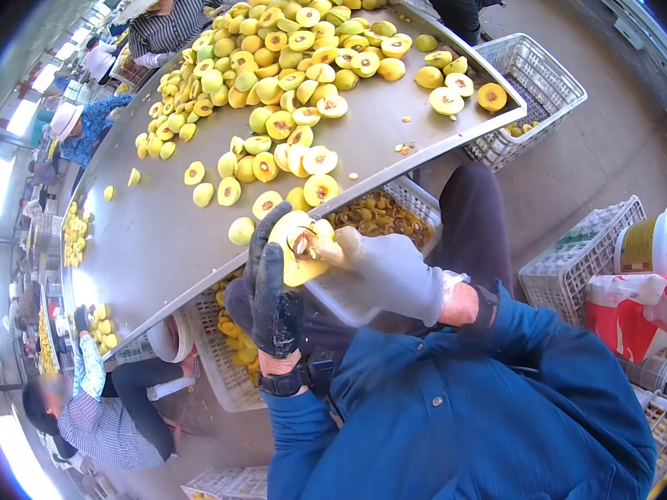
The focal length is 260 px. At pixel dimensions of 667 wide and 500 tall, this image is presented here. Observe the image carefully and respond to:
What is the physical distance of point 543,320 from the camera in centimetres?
22.2

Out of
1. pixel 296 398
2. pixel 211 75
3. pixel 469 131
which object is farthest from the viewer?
pixel 211 75

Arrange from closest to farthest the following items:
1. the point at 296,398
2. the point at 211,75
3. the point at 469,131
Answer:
1. the point at 296,398
2. the point at 469,131
3. the point at 211,75

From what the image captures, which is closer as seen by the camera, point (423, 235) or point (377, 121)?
point (377, 121)

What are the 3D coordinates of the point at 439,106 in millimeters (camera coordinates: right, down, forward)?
(205, -286, 417)

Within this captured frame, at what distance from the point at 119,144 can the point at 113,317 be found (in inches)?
30.68

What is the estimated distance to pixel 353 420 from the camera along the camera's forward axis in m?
0.263

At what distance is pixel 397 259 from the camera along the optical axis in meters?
0.248

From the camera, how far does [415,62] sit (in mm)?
497

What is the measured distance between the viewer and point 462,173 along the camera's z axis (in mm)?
412

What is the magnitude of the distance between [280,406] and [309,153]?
0.440 meters

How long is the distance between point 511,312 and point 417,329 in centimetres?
21.4

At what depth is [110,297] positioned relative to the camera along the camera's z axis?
2.415ft

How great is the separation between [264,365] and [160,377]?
3.018 ft

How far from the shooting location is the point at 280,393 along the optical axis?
0.925ft

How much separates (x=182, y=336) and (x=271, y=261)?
79.5cm

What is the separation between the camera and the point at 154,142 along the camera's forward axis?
2.096 ft

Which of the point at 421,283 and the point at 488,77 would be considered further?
the point at 488,77

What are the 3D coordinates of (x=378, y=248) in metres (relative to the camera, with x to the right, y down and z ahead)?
(0.043, -0.002, 0.246)

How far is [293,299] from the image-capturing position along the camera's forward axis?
11.29 inches

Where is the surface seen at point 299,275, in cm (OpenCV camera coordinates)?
(-3.6, 2.7, 26.5)

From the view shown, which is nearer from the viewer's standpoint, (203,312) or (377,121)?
(377,121)

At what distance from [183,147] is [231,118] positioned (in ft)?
0.645
